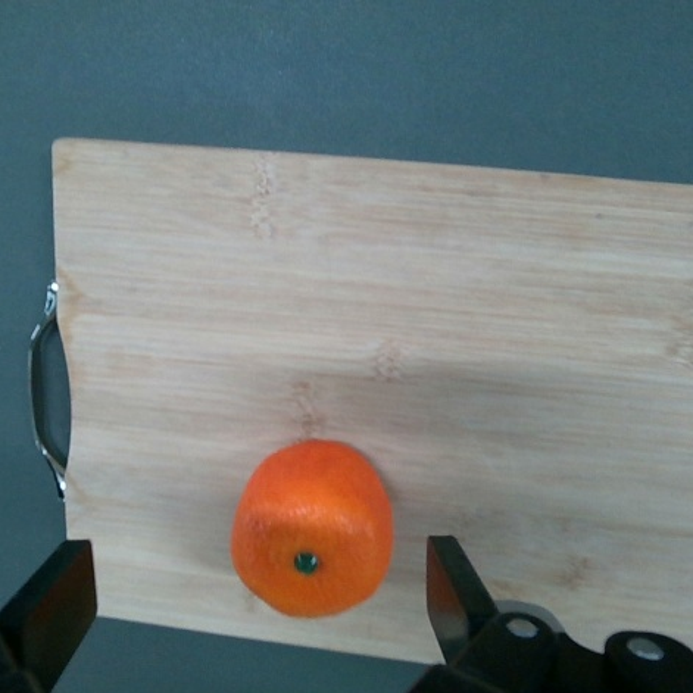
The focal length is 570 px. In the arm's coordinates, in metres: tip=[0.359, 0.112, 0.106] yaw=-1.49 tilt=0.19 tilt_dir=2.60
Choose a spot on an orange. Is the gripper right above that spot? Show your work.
Orange: pixel (312, 527)
Where the gripper would land: (293, 468)
Gap right in the image ≈ 0.010 m
Gap up in the image ≈ -0.015 m
Image right, in the arm's axes = (cos(yaw), sin(yaw)) = (cos(-1.49), sin(-1.49)) = (0.081, -0.997)
Image up, in the arm's axes = (-sin(yaw), cos(yaw)) = (0.997, 0.081)
Move = gap right × image right + gap up × image up = 0.010 × (0.081, -0.997) + (-0.015) × (0.997, 0.081) = (-0.014, -0.011) m
Goal = tip + move = (0.359, 0.112) + (-0.014, -0.011) = (0.345, 0.101) m
Distance to move = √((-0.014)² + (-0.011)²) = 0.018 m
Lined up (within 0.02 m)? 0.018 < 0.02, so yes
